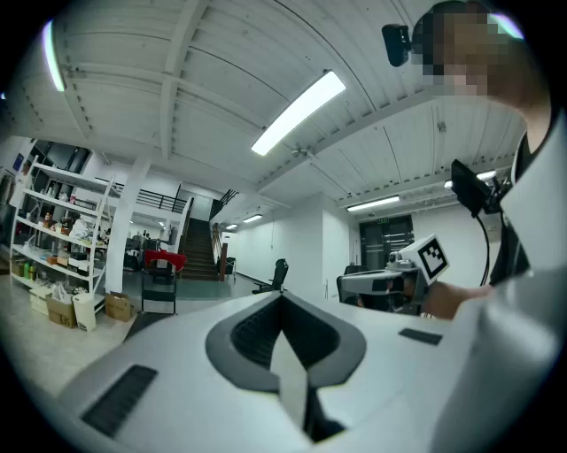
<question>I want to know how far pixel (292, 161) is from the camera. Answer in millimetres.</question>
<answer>Pixel (292, 161) sits about 2164 millimetres away.</answer>
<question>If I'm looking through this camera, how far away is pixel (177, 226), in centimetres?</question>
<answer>Roughly 641.8 centimetres.</answer>
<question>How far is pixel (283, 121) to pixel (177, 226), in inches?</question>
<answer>About 313.9 inches, straight-line.</answer>
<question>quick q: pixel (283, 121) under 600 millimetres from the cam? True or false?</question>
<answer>False</answer>
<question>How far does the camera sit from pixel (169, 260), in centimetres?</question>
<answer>239.7 centimetres or so.</answer>
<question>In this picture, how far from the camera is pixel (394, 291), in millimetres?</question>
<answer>I'd say 161 millimetres.</answer>
